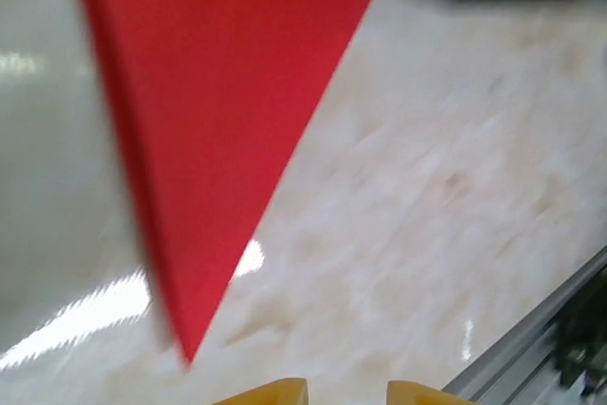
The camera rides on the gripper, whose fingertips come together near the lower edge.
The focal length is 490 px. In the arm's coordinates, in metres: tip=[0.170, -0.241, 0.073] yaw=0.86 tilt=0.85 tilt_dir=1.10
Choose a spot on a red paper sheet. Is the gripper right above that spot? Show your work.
Red paper sheet: at (222, 32)
Going straight down, the gripper lands at: (183, 308)
Offset right in the picture ~ 0.017 m
Offset up in the picture ~ 0.072 m
Picture right, in the arm's axes = (cos(yaw), sin(yaw)) = (cos(0.86), sin(0.86)) = (0.652, 0.758)
Picture up, in the arm's axes = (-sin(yaw), cos(yaw)) = (-0.758, 0.652)
Move = offset right * picture right + offset up * picture up = 0.017 * (0.652, 0.758) + 0.072 * (-0.758, 0.652) = (-0.043, 0.060) m
New position = tip + move = (0.170, -0.241) + (-0.043, 0.060) = (0.127, -0.181) m
Distance to move = sqrt((-0.043)**2 + 0.060**2) = 0.074 m
Lined up (within 0.02 m)? 0.074 >= 0.02, so no
